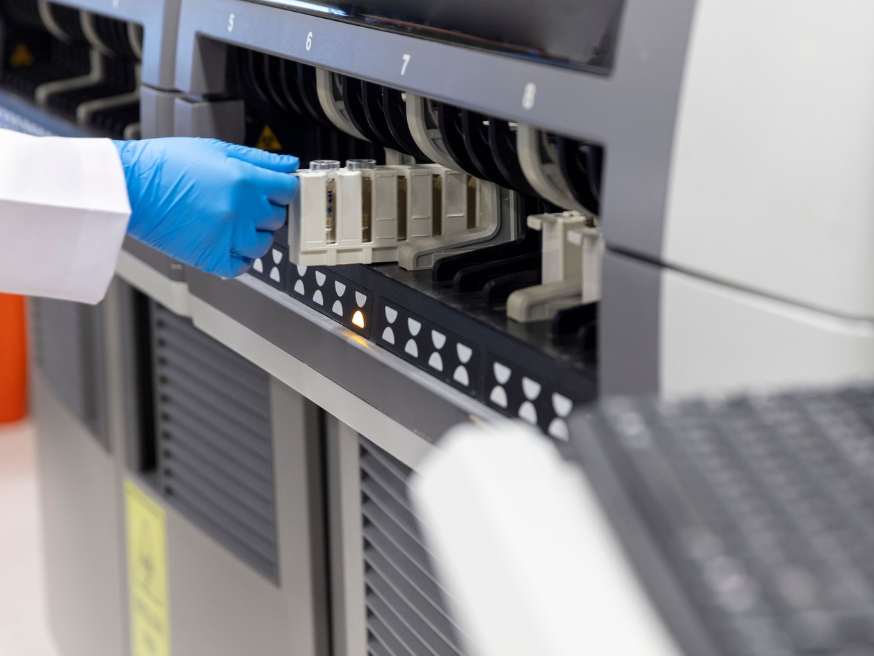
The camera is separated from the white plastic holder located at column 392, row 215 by 1.35 m.
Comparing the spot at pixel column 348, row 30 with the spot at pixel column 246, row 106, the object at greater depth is the spot at pixel column 246, row 106.
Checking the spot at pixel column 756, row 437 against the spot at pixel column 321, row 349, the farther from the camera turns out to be the spot at pixel column 321, row 349.
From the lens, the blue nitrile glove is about 1.36 m away.
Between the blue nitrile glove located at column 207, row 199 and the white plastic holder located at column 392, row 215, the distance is 0.13 m.
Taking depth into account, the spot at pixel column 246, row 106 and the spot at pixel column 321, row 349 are 0.25 m apart.
